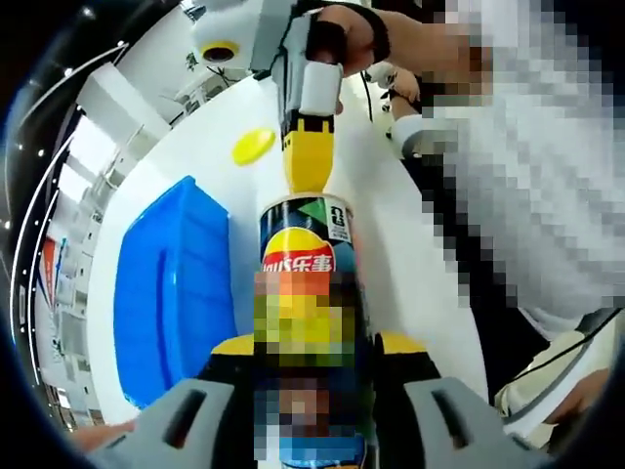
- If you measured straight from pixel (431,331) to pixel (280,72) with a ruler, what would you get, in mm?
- 223 mm
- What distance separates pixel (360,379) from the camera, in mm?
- 81 mm
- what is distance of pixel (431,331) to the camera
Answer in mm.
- 123 mm
